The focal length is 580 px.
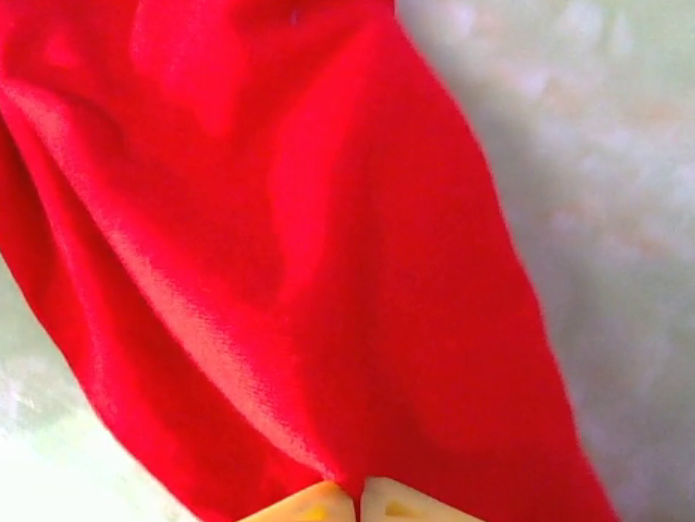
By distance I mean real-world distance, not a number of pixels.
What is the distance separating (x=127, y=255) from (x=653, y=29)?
0.171 meters

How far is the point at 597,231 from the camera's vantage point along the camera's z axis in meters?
0.169

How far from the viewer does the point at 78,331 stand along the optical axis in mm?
155

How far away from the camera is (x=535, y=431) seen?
0.487 ft

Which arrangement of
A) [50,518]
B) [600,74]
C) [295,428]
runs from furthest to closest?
1. [600,74]
2. [50,518]
3. [295,428]

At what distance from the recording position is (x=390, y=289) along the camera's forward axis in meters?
0.150

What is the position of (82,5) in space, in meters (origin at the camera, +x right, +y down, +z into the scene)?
(-0.075, -0.072, 0.166)

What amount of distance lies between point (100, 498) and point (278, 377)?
0.216 ft

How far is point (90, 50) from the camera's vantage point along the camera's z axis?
16.3 centimetres

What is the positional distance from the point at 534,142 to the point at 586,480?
0.096 meters

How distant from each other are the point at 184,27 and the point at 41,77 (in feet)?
0.134

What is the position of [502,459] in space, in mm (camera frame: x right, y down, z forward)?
(39, 50, 145)

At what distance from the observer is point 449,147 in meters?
0.161

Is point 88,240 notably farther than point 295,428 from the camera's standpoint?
Yes

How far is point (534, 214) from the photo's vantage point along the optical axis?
0.170 m

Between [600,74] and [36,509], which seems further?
[600,74]

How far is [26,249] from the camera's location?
6.23 inches

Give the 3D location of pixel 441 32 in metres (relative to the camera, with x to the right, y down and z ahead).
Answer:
(0.029, -0.071, 0.182)

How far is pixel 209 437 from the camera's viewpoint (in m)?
0.148

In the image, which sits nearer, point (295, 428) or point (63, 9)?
point (295, 428)

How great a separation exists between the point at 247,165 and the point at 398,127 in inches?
1.64

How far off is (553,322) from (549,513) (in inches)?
2.00

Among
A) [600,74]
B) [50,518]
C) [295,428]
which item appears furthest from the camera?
[600,74]
